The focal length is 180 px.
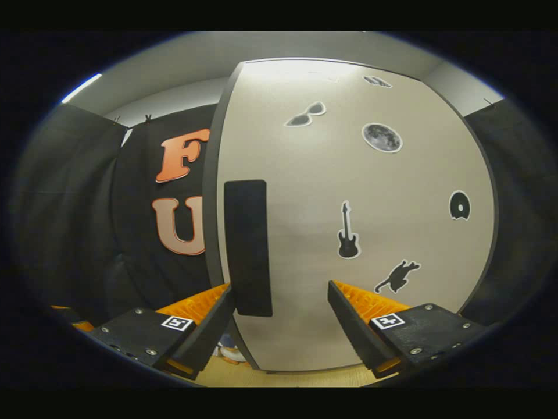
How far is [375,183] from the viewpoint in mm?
155

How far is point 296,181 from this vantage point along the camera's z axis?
16.2 cm

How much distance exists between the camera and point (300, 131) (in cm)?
16.5

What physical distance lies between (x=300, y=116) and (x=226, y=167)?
0.102 meters

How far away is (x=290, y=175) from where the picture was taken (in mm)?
163

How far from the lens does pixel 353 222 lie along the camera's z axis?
0.512ft

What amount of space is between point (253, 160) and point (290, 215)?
70 millimetres

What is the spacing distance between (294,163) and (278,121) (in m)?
0.062

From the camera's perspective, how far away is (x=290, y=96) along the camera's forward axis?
16.9cm

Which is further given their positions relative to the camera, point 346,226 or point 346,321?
point 346,226

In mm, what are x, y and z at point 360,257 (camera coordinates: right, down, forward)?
(80, 52, 154)

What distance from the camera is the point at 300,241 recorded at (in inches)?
6.29

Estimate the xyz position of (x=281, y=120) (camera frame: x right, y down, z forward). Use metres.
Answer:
(0.002, -0.110, 0.167)

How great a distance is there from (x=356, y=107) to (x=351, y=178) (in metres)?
0.114

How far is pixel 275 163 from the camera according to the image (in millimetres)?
164

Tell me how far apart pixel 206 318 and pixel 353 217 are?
0.153 m

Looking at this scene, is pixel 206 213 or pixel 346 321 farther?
pixel 206 213

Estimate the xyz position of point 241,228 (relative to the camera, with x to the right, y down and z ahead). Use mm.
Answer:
(-27, 16, 126)

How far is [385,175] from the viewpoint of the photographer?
0.506 ft

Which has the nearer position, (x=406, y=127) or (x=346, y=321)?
(x=346, y=321)

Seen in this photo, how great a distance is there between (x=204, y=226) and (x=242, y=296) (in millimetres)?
83
